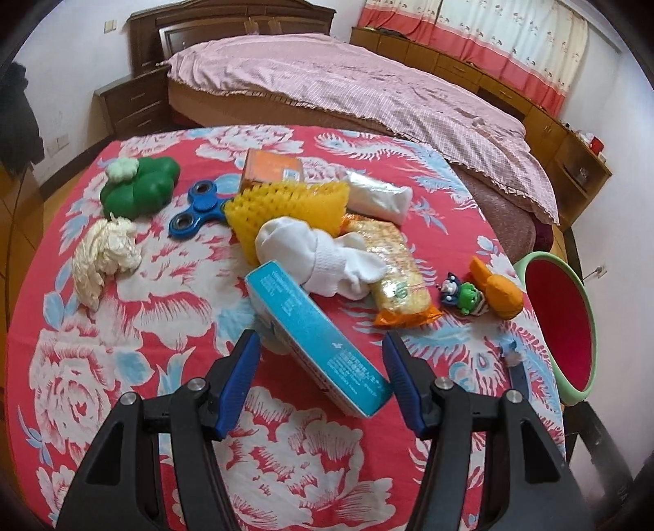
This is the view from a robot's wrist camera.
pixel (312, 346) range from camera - 10.6 centimetres
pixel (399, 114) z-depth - 60.5 centimetres
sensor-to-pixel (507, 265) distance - 23.0 centimetres
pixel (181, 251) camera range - 17.9 centimetres
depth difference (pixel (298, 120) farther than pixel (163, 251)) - 53.6 centimetres
